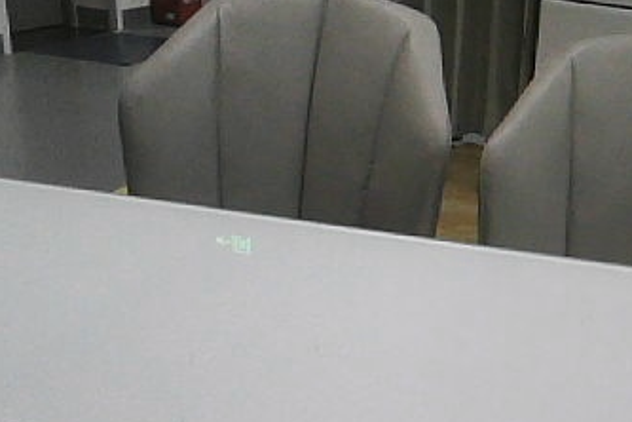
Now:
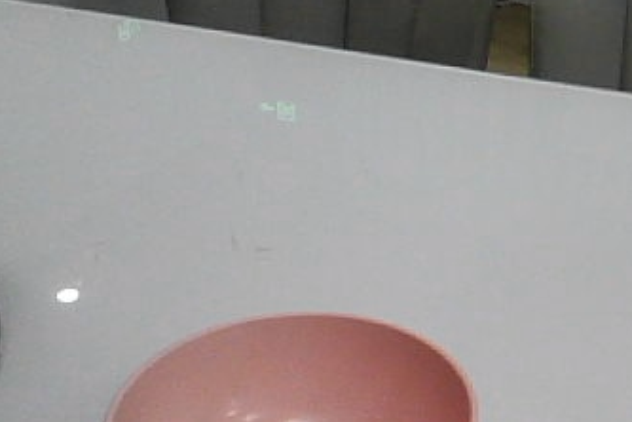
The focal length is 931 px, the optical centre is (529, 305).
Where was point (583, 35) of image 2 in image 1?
[530, 194]
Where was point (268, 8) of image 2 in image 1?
[226, 169]
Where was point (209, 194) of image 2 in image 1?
[160, 378]
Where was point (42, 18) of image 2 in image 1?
[0, 192]
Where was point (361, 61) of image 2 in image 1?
[314, 231]
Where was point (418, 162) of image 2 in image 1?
[368, 336]
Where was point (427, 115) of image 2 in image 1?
[378, 285]
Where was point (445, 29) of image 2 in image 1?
[397, 189]
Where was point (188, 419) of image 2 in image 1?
out of view
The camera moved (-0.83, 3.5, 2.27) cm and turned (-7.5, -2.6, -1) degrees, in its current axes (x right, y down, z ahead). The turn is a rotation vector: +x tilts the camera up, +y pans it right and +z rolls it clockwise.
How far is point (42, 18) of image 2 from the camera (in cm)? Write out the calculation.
In image 1: (0, 192)
Lens distortion: too large to triangulate
Estimated depth ≈ 91.7 cm
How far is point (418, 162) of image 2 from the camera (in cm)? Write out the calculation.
In image 1: (368, 336)
Lens distortion: small
Corrected for the turn = (368, 336) rotated by (7.5, 2.6, 1) degrees = (411, 212)
Shift in y = 212 - 162 = 50 px
Pixels from centre = 212 - 305 = -93 px
Depth = (focal length × move down - pixels from centre × move ahead) / shift = (931 × 3.5 - (-93) × 2.27) / 50 = (3258.5 - (-211.11)) / 50 = 3469.61 / 50 = 69.4 cm
